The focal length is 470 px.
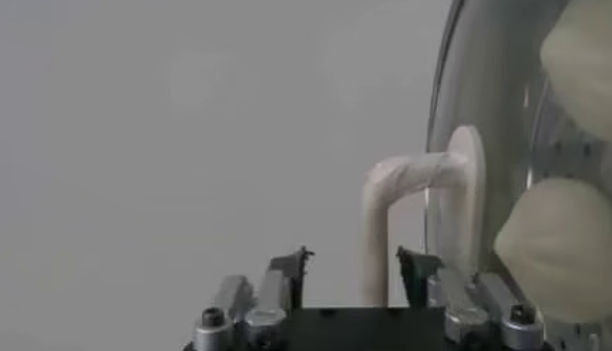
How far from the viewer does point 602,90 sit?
183 mm

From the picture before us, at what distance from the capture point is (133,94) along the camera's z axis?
0.48 m

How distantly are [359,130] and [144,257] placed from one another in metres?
0.26

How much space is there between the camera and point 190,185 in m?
0.49

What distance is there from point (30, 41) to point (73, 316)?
27.8 centimetres

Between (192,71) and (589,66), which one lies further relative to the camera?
(192,71)

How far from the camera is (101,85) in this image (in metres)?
0.47

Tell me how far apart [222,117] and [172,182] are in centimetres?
8.4

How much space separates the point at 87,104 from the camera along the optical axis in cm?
47.4

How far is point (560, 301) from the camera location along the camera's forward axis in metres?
0.23

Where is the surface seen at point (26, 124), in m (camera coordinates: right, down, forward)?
(-0.276, -0.051, 0.473)

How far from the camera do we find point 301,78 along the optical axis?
480 mm

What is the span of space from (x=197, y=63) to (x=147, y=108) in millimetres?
68

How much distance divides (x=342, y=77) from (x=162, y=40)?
185mm

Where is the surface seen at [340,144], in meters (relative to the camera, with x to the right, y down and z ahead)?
(0.037, -0.033, 0.487)

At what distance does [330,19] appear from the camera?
47.5 cm

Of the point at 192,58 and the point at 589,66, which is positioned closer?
the point at 589,66

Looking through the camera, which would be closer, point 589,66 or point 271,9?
point 589,66

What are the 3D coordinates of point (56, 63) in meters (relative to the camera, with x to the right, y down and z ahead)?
(-0.247, -0.112, 0.469)

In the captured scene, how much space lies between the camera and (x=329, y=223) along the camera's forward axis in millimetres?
495

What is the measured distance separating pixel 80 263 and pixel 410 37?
0.41m
